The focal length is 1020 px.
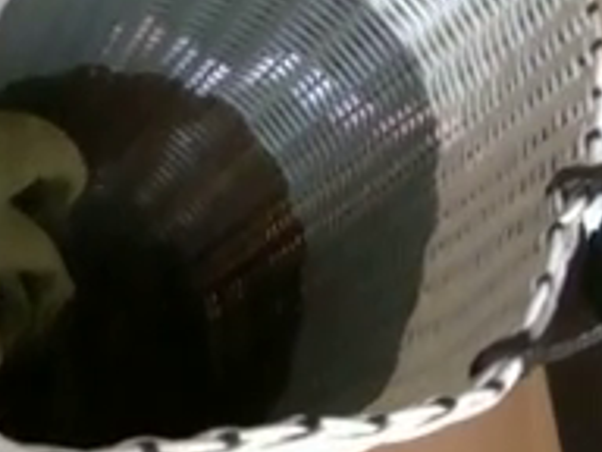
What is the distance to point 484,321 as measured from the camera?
551 mm

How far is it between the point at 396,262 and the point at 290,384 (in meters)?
0.135

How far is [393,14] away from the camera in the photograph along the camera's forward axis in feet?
2.595

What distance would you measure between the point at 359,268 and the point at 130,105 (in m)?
0.259

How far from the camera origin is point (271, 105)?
0.879m

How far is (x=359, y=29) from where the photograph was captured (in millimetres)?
806

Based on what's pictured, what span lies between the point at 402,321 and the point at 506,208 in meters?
0.100

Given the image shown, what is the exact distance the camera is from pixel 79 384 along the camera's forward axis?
88.2 cm

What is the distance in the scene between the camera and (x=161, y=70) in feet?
2.843

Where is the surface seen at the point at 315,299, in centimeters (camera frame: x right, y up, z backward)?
(0.9, -6.1, -83.3)

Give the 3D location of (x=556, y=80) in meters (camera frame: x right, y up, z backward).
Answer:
(0.155, 0.089, -0.666)

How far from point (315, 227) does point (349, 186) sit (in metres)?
0.052

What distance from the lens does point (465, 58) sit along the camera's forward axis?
761 millimetres

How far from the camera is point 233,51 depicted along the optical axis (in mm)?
843

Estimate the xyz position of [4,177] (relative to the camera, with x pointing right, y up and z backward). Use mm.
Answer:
(-104, 17, -349)

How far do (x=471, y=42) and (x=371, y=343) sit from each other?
22.9cm

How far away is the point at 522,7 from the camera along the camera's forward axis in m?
0.727
